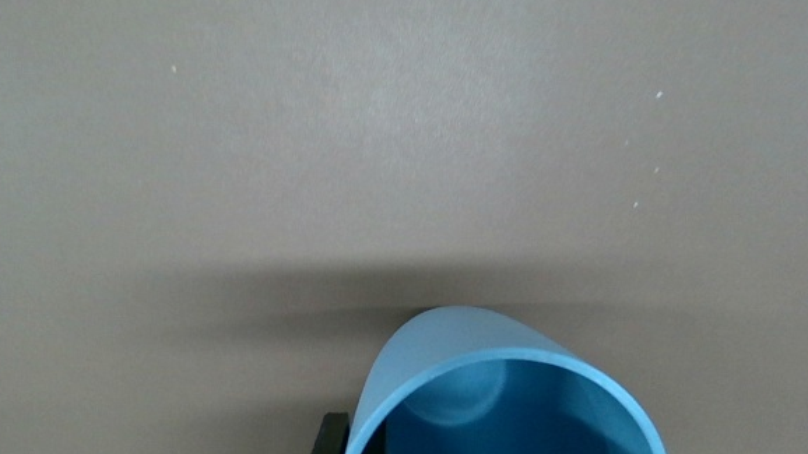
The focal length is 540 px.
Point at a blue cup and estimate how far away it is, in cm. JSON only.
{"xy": [485, 404], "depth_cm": 21.5}
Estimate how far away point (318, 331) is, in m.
0.218
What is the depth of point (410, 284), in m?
0.215
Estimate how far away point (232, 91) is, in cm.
20.6
